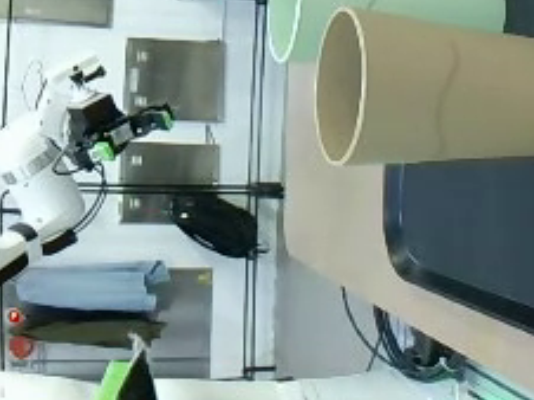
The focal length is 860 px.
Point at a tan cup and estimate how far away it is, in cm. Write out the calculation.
Pixel: (407, 88)
Edge pixels: (459, 29), (459, 157)
Apparent size = 157 - 29 = 128 px
Actual size ≈ 6.9 cm
Depth = focal length * actual size / apparent size = 860 * 6.9 / 128 = 46.4 cm
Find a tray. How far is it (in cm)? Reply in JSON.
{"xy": [513, 237], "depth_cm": 59.3}
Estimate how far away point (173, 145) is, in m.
4.248
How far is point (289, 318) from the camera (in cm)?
427.1
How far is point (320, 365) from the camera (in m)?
3.832
